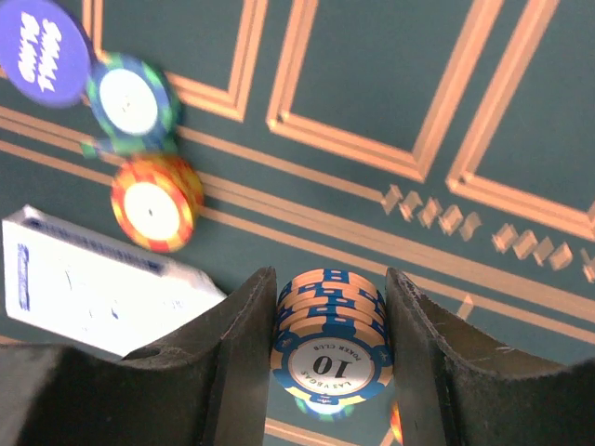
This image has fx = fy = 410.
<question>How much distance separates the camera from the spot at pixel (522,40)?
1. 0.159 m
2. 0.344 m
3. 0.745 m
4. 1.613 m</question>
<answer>1</answer>
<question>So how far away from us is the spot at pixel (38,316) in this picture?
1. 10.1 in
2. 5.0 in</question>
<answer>1</answer>
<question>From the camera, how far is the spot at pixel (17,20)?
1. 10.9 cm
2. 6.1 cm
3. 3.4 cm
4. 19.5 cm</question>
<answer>4</answer>
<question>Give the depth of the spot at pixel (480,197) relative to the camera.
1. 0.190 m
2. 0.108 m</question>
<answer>1</answer>
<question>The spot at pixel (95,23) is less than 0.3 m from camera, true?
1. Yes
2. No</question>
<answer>1</answer>
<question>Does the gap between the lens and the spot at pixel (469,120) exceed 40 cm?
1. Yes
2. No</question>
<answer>2</answer>
